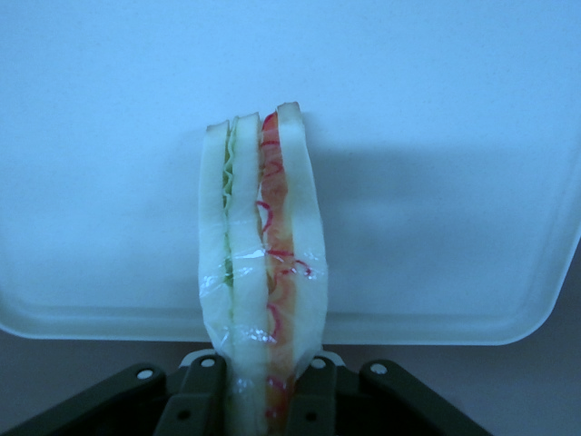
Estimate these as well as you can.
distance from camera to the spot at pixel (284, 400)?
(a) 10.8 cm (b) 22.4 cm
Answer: (a)
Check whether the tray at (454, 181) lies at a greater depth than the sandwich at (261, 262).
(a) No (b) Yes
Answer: (b)
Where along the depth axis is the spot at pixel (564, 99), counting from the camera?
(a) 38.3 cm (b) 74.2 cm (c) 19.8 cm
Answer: (c)
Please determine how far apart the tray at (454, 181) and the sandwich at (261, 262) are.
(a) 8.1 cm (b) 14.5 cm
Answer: (b)
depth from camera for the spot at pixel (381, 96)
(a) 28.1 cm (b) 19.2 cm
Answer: (b)
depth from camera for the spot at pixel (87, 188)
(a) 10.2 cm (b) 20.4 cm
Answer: (b)
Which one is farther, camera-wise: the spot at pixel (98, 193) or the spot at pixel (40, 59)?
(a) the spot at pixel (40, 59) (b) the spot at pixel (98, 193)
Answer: (b)
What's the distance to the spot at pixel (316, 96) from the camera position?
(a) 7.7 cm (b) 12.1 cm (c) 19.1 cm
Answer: (c)
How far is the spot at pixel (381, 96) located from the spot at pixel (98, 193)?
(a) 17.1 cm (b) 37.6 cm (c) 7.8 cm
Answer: (a)
